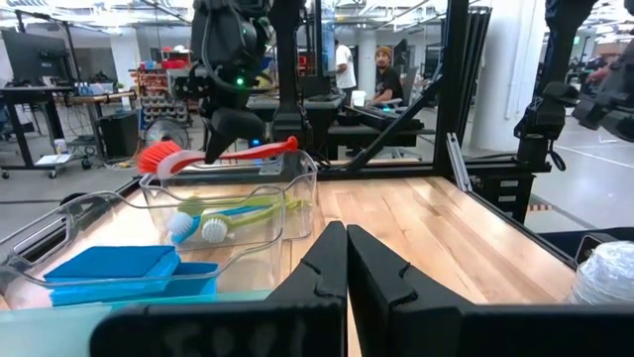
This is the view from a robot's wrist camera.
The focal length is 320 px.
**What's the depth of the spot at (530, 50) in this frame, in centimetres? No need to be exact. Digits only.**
339

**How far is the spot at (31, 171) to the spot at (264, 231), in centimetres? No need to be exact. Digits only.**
440

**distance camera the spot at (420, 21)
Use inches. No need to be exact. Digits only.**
157

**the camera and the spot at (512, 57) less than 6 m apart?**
yes

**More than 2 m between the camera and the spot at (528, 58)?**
yes

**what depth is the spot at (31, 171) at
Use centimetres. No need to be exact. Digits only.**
356

